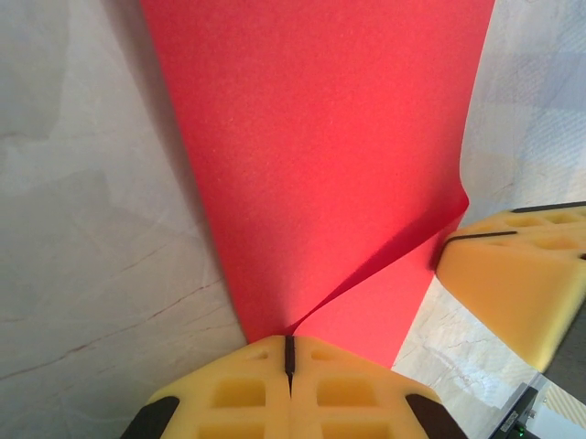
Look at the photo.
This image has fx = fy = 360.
Q1. What's the lateral misalignment of the paper near 320,137 relative to the jaws, in millimeters?
A1. 6 millimeters right

Q2. How far does the arm still need to advance before the fingertips are even with the paper near 320,137, in millimeters?
A2. Around 11 millimeters

Q3. Teleop question: on the wrist feed, do I drive up or down to aim at the paper near 320,137?
A3. Up

